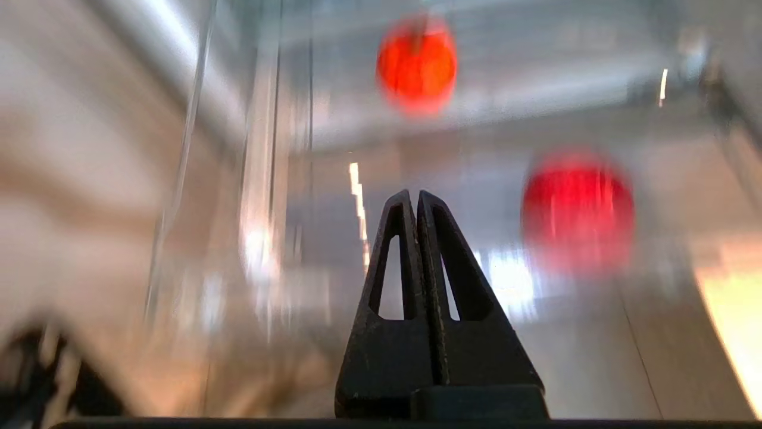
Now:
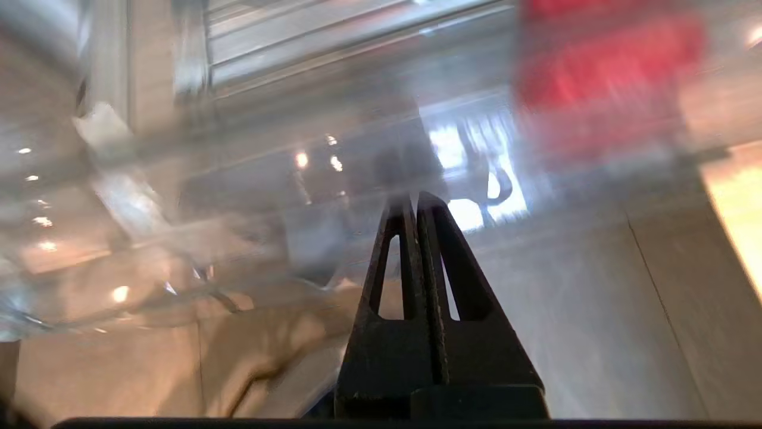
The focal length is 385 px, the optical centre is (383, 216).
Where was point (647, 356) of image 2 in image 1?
out of view
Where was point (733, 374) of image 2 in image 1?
out of view
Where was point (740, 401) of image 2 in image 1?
out of view
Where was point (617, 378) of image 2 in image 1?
out of view
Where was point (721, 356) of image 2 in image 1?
out of view
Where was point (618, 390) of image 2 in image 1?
out of view
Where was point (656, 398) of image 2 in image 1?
out of view
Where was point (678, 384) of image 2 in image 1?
out of view
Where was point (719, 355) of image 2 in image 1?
out of view
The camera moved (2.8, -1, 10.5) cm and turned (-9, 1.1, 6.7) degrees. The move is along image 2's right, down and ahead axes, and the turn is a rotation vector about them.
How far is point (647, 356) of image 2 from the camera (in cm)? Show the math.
Match in image 1: out of view, so can't triangulate
Depth ≈ 88.3 cm
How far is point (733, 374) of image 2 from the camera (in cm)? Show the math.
Match in image 1: out of view, so can't triangulate
Depth ≈ 84.3 cm
